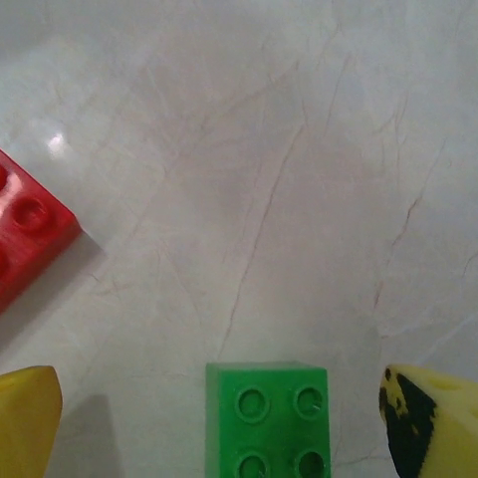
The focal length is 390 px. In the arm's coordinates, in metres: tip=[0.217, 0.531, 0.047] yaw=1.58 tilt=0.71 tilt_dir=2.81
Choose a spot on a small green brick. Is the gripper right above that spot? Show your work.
Small green brick: pixel (266, 408)
Where the gripper would land: (204, 378)
Error right in the image ~ 0.014 m
Error up in the image ~ -0.007 m
Image right, in the arm's axes = (cos(yaw), sin(yaw)) = (cos(1.58), sin(1.58)) = (-0.009, 1.000)
Image up, in the arm's axes = (-sin(yaw), cos(yaw)) = (-1.000, -0.009)
Move = error right * image right + error up * image up = 0.014 * (-0.009, 1.000) + (-0.007) * (-1.000, -0.009) = (0.007, 0.014) m
New position = tip + move = (0.217, 0.531) + (0.007, 0.014) = (0.224, 0.545) m
Distance to move = sqrt(0.007**2 + 0.014**2) = 0.016 m
Lined up (within 0.02 m)? 0.016 < 0.02, so yes
